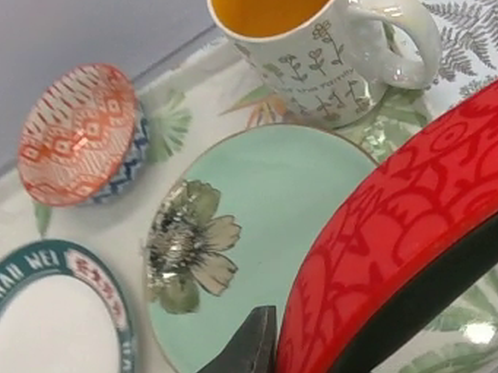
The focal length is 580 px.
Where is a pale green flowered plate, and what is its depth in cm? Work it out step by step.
Location: (267, 223)
Edge pixels: (164, 354), (302, 127)
Span in the image = √((302 − 164)² + (354 − 127)²) = 266 px
Actual span ≈ 18.7 cm
Depth = focal length × actual span ÷ span in the image = 580 × 18.7 ÷ 266 = 40.8 cm
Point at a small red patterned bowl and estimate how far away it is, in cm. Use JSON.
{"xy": [79, 135], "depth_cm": 48.8}
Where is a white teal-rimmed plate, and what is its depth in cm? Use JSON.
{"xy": [48, 340], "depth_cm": 47.1}
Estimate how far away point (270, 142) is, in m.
0.409
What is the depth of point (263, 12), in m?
0.360
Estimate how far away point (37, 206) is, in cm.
51.8
